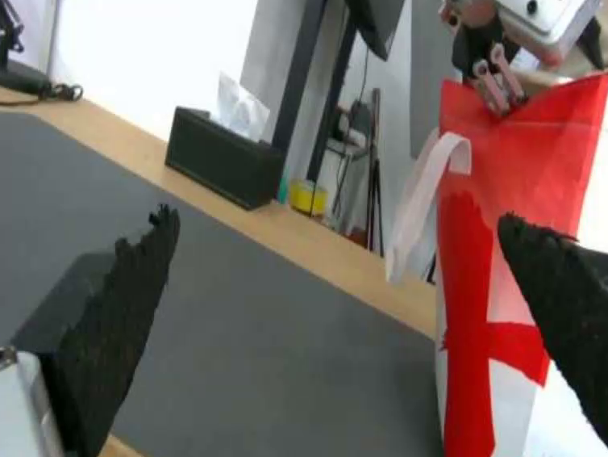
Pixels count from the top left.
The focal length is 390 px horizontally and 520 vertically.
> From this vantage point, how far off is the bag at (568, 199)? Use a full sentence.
The image puts the bag at (568, 199) at a depth of 24.3cm.
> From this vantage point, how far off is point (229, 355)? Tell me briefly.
The image puts point (229, 355) at a depth of 39.5cm.
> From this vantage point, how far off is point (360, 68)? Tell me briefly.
The image puts point (360, 68) at a depth of 291.5cm.
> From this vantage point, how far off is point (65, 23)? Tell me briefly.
The image puts point (65, 23) at a depth of 102.8cm.
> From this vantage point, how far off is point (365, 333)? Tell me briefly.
The image puts point (365, 333) at a depth of 53.1cm.
